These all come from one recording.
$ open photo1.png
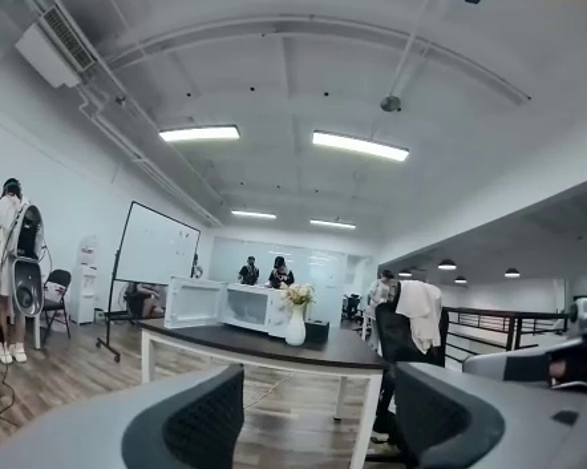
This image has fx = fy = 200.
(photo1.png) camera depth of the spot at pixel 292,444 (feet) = 2.9
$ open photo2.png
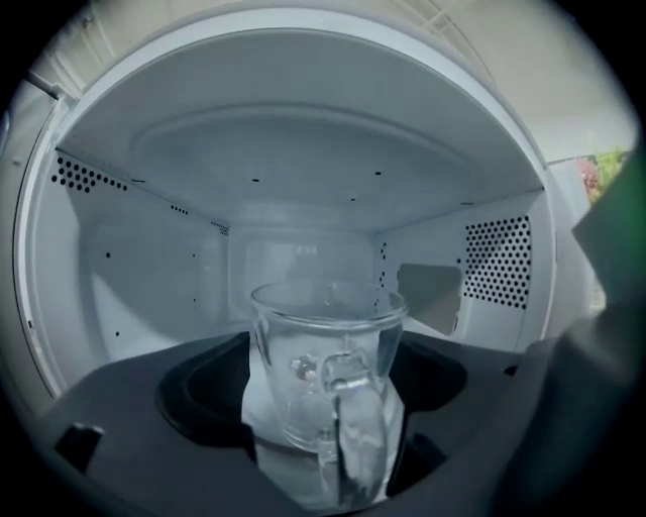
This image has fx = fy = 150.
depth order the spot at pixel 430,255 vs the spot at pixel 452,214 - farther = spot at pixel 430,255
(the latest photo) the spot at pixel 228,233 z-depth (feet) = 0.8
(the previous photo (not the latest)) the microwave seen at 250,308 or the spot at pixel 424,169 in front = microwave seen at 250,308
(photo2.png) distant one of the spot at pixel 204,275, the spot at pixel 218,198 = spot at pixel 204,275
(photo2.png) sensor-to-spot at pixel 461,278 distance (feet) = 0.4
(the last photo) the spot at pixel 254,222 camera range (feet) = 0.8
